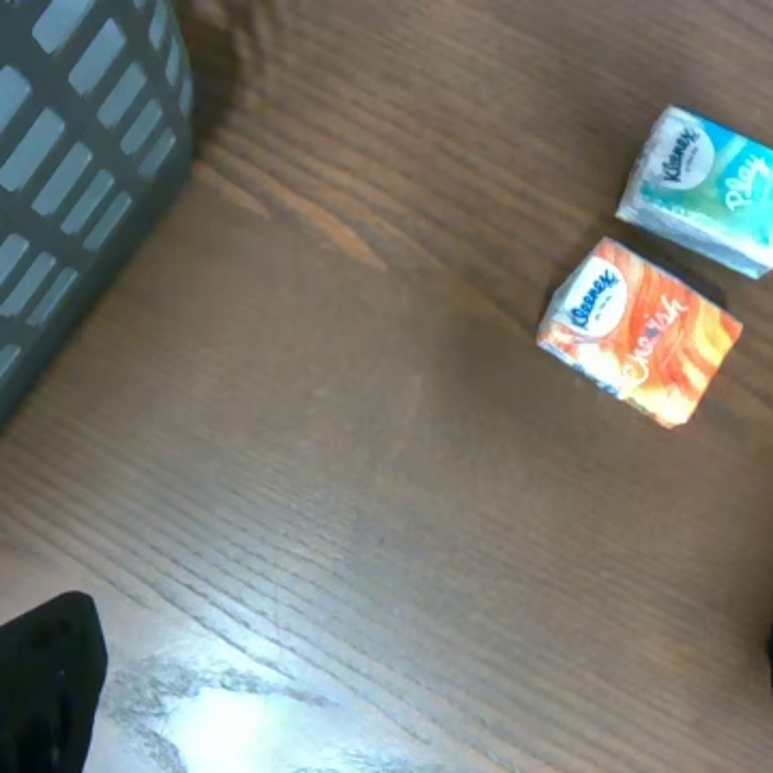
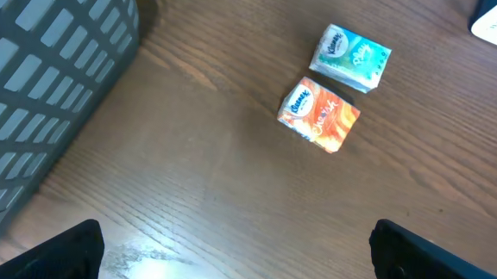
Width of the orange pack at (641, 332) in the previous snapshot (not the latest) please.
I'd put it at 75 mm.
